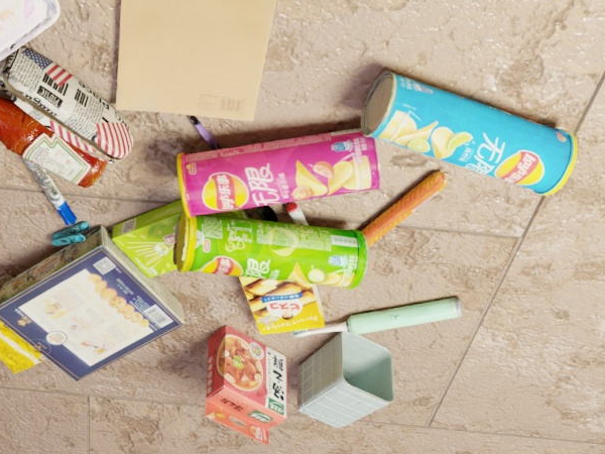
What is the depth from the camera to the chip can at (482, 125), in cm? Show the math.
Edges: (366, 96), (573, 167)
Physical size across the view ≈ 22.5 cm
Size in pixels = √((573 − 366)² + (167 − 96)²) = 219 px
Focal length ≈ 930 px
Distance from the camera = focal length × physical size ÷ size in pixels = 930 × 22.5 ÷ 219 = 95.5 cm
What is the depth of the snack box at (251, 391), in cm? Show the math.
Edges: (246, 335), (246, 435)
Physical size across the view ≈ 13.7 cm
Size in pixels = 435 − 335 = 100 px
Distance from the camera = focal length × physical size ÷ size in pixels = 930 × 13.7 ÷ 100 = 127.4 cm
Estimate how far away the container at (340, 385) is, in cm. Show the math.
Edges: (298, 379), (392, 379)
Physical size across the view ≈ 13.0 cm
Size in pixels = 392 − 298 = 94 px
Distance from the camera = focal length × physical size ÷ size in pixels = 930 × 13.0 ÷ 94 = 128.6 cm
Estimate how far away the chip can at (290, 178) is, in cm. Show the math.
Edges: (180, 187), (378, 159)
Physical size across the view ≈ 21.5 cm
Size in pixels = √((378 − 180)² + (187 − 159)²) = 200 px
Distance from the camera = focal length × physical size ÷ size in pixels = 930 × 21.5 ÷ 200 = 100.0 cm
